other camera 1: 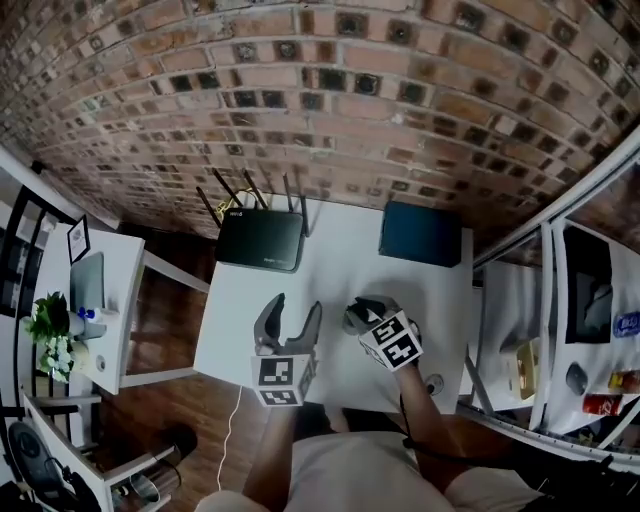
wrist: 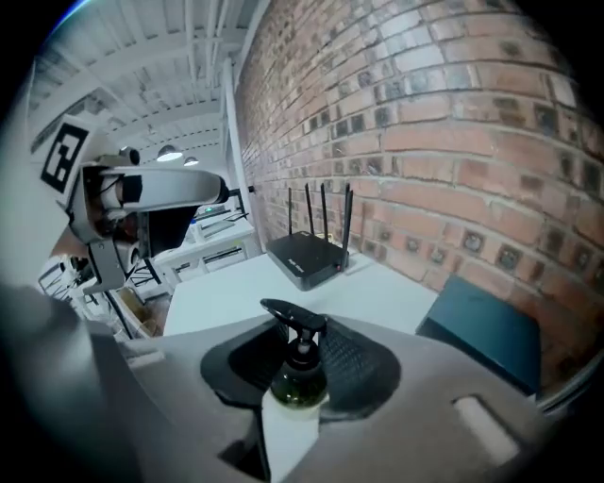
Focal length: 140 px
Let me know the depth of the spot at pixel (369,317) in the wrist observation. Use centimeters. Approx. 25 centimetres
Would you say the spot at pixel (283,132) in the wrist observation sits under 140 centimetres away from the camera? Yes
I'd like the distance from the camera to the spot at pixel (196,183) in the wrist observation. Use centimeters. Approx. 8 centimetres
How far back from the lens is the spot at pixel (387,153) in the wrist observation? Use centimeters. Approx. 28 centimetres
